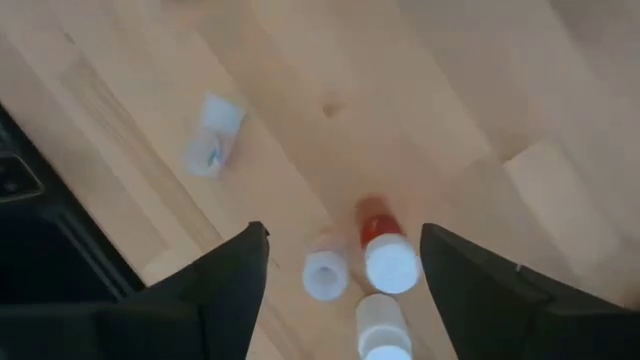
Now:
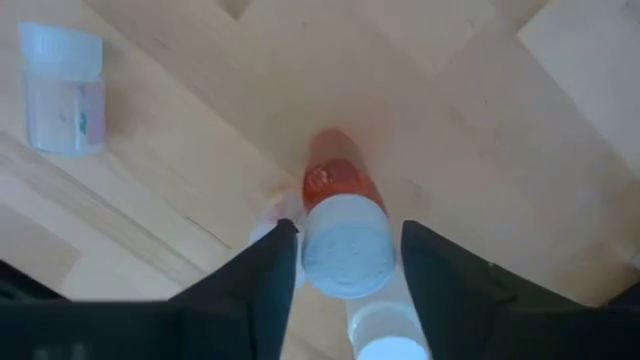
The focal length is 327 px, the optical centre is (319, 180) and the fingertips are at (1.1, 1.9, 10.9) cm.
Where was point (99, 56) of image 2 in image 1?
[239, 121]
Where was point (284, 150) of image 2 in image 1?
[337, 205]
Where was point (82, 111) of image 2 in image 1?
[215, 149]
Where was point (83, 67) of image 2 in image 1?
[228, 126]
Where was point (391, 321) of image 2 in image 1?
[388, 335]
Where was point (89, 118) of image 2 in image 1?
[216, 156]
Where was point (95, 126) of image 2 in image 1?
[218, 162]
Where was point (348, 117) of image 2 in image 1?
[386, 191]
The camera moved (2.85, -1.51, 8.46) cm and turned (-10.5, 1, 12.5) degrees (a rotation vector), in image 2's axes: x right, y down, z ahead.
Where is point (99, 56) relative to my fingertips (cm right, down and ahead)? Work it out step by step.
Match in image 1: (239, 121)
Lens distortion: small
Corrected for the turn = (239, 121) rotated by (10.5, -1, -12.5) degrees = (211, 77)
Shift in x = 211 - 99 = 112 px
Pixels from centre = 211 - 319 = -108 px
Depth = (focal length × move right - pixels from centre × move ahead) / shift = (327 × 2.85 - (-108) × 8.46) / 112 = (931.95 - (-913.68)) / 112 = 1845.63 / 112 = 16.5 cm
Right of the camera ≈ -11.3 cm
Down from the camera ≈ -6.3 cm
From the fingertips = (right, down, depth) - fingertips = (-11.3, -6.3, 16.5) - (1.1, 1.9, 10.9) = (-12.4, -8.2, 5.6) cm
Is that point where the fingertips would close? no
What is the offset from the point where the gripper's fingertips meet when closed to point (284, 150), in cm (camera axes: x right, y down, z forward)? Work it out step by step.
Match in image 1: (337, 205)
Lens distortion: small
Corrected for the turn = (337, 205) rotated by (10.5, -1, -12.5) degrees = (330, 141)
Shift in x = 330 - 284 = 46 px
Pixels from centre = 330 - 319 = 11 px
Depth = (focal length × move right - pixels from centre × move ahead) / shift = (327 × 2.85 - 11 × 8.46) / 46 = (931.95 - 93.06) / 46 = 838.89 / 46 = 18.2 cm
Right of the camera = (x - centre x) × depth / focal length = (284 - 319) × 18.2 / 327 = -1.9 cm
Down from the camera = (y - centre y) × depth / focal length = (150 - 180) × 18.2 / 327 = -1.7 cm
From the fingertips = (right, down, depth) - fingertips = (-1.9, -1.7, 18.2) - (1.1, 1.9, 10.9) = (-3.0, -3.6, 7.3) cm
Is that point where the fingertips would close? no
